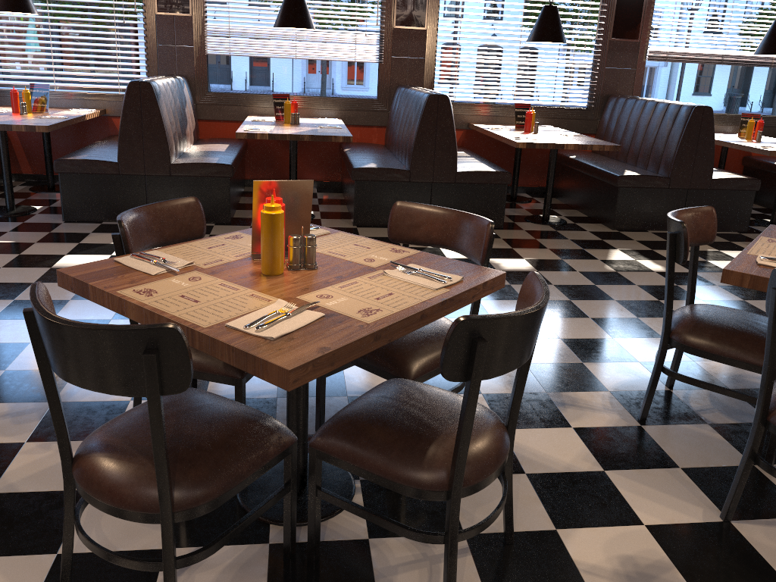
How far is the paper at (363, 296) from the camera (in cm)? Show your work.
Edges: (298, 297), (446, 289)
Real span ≈ 41.5 cm
Span in pixels = √((446 - 298)² + (297 - 289)²) = 148 px
Focal length ≈ 670 px
Distance from the camera = focal length · real span / span in pixels = 670 · 41.5 / 148 = 187.9 cm
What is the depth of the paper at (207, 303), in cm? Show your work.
Edges: (120, 292), (276, 299)
Real span ≈ 41.9 cm
Span in pixels = √((276 - 120)² + (299 - 292)²) = 156 px
Distance from the camera = focal length · real span / span in pixels = 670 · 41.9 / 156 = 180.0 cm
